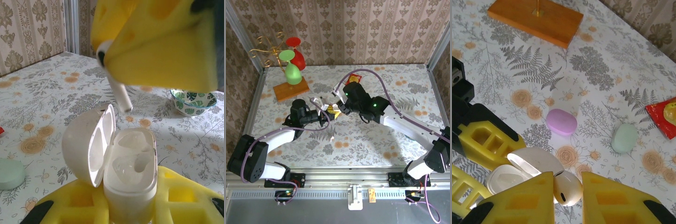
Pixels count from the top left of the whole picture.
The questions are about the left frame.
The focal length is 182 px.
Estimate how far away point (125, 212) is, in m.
0.063
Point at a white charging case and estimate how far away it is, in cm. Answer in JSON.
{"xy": [131, 173], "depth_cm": 6.8}
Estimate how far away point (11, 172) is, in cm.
26.2
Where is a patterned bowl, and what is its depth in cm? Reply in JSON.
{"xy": [194, 101], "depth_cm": 51.7}
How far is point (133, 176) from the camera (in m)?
0.067
